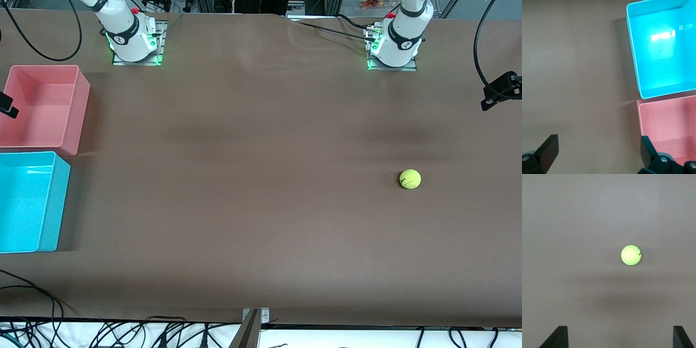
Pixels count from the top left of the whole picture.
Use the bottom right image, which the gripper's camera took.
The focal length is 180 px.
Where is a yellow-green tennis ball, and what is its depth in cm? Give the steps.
Pixel: (631, 255)
Edges: (620, 255), (641, 255)
Size in pixels = 641 - 620 = 21 px
True size ≈ 6.6 cm
Depth = focal length * true size / size in pixels = 180 * 6.6 / 21 = 56.6 cm
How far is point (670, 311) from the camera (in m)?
0.615
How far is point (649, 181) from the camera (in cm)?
53.3
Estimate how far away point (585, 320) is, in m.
0.620
